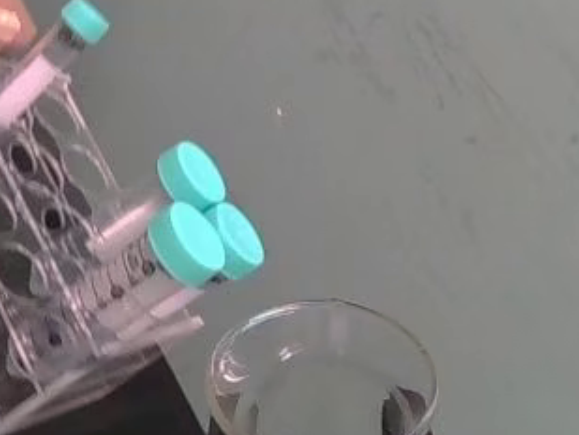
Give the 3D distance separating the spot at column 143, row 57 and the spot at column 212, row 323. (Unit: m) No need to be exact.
Looks like 0.29 metres.
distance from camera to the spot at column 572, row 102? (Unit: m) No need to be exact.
Somewhere near 0.62 metres.
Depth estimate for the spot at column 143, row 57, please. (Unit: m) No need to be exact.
Around 0.78 metres.
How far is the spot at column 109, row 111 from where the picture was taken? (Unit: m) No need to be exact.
Estimated at 0.80 metres.
